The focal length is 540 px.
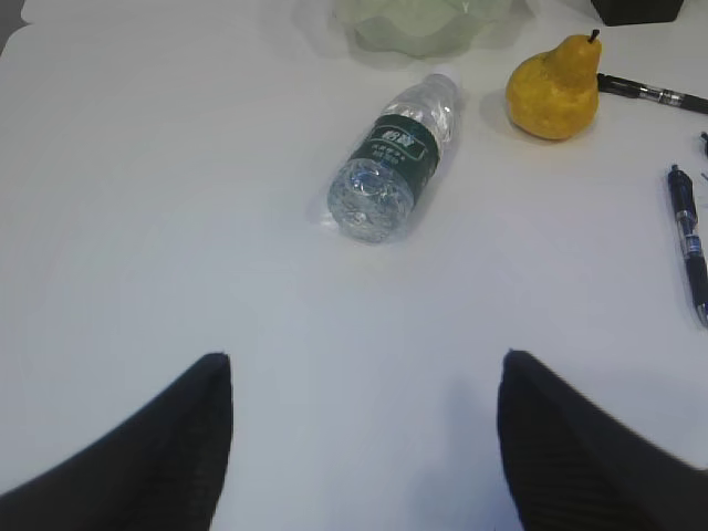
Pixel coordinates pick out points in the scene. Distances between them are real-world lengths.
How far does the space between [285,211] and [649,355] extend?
27.9cm

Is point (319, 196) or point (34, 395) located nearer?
point (34, 395)

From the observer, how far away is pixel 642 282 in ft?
1.259

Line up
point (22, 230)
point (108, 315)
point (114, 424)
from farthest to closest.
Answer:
point (22, 230)
point (108, 315)
point (114, 424)

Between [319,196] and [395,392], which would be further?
[319,196]

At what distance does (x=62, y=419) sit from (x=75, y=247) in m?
0.141

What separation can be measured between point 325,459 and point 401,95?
279 mm

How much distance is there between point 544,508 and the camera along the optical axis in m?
0.095

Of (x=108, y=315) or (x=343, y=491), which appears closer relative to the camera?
(x=343, y=491)

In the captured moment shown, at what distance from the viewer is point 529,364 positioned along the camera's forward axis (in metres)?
0.110

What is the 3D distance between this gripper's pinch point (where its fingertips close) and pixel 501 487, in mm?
232

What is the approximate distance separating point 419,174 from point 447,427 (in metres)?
0.179

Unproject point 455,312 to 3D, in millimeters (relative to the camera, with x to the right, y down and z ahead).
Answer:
(70, 45, 377)

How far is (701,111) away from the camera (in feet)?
1.578

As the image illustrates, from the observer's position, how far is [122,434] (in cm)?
8.4

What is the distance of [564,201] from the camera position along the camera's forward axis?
0.431 metres

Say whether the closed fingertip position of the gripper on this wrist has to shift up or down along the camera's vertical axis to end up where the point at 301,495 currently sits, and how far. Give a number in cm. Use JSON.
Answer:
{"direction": "down", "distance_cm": 11.1}

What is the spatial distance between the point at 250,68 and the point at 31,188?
0.769 ft

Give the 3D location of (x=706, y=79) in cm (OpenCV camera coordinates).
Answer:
(32.8, -15.7, 51.1)

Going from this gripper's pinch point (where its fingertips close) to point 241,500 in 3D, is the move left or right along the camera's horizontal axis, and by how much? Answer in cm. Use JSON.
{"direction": "left", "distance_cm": 6.7}

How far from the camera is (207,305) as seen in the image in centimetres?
39.3

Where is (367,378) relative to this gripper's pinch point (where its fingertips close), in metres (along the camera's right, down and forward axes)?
(0.006, 0.054, 0.232)

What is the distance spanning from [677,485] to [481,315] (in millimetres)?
309

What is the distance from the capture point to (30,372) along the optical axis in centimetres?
37.0

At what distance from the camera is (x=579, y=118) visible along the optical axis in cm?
44.3

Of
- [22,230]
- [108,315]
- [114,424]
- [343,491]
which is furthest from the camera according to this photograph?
[22,230]

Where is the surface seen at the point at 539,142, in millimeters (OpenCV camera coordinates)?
(160, -91, 473)
